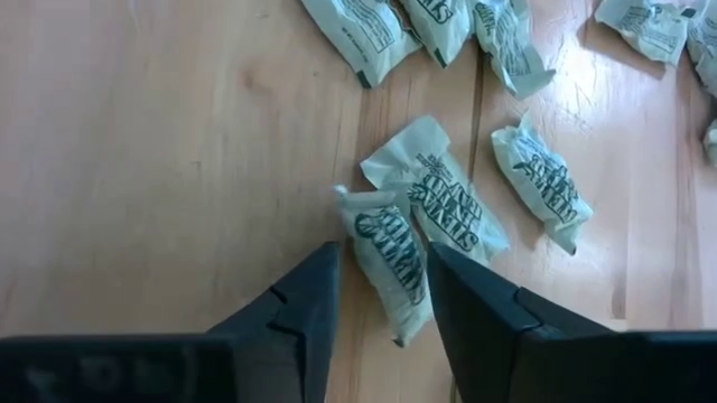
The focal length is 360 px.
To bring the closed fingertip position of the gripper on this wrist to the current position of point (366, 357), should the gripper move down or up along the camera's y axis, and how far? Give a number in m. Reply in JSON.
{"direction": "down", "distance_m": 0.030}

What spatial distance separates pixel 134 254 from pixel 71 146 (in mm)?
31

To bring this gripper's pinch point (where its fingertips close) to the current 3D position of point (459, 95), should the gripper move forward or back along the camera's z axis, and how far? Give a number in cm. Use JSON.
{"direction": "forward", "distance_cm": 2.2}

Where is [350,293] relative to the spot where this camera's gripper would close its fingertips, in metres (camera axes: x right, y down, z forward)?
(-0.012, 0.010, 0.003)

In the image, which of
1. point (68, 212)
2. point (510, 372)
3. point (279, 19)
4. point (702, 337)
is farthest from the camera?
point (279, 19)

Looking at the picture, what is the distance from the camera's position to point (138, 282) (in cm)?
9.2

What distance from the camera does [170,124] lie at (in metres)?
0.097

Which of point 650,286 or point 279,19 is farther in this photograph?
point 650,286

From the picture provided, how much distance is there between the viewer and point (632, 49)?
0.548 ft

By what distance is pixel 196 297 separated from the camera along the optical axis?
96 millimetres

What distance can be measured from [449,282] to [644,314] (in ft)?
0.415

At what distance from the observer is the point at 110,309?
0.292ft

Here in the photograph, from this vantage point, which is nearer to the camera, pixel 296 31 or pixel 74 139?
pixel 74 139

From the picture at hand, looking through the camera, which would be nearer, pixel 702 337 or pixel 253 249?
pixel 702 337

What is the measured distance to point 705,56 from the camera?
6.99 inches

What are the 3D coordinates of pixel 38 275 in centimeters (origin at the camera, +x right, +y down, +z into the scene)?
(-7.4, 1.8, 8.5)

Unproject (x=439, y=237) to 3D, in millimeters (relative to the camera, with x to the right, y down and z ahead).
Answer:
(27, 12, 118)

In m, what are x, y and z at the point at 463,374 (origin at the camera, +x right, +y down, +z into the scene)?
(0.025, 0.041, 0.085)

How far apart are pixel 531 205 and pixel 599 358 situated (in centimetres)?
9.7

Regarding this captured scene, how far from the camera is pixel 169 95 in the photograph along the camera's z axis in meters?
0.097

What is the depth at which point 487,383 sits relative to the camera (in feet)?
0.241

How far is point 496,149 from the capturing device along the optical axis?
129 mm

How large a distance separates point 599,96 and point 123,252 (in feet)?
0.612

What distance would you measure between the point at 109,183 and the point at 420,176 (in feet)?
0.286

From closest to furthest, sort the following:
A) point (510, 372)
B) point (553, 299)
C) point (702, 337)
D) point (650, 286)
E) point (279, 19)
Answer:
point (702, 337)
point (510, 372)
point (279, 19)
point (553, 299)
point (650, 286)

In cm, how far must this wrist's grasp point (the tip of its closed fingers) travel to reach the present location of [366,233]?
1.2
